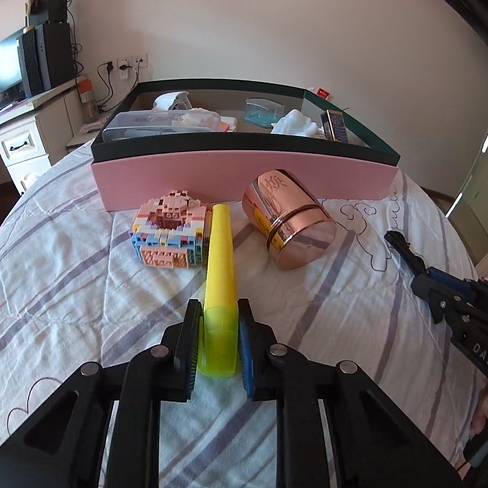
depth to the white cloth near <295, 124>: 16.3 centimetres
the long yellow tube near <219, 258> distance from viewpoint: 12.2 centimetres
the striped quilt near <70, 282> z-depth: 12.6 centimetres
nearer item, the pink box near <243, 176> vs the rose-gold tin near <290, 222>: The rose-gold tin
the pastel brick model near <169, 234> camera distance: 13.0 centimetres
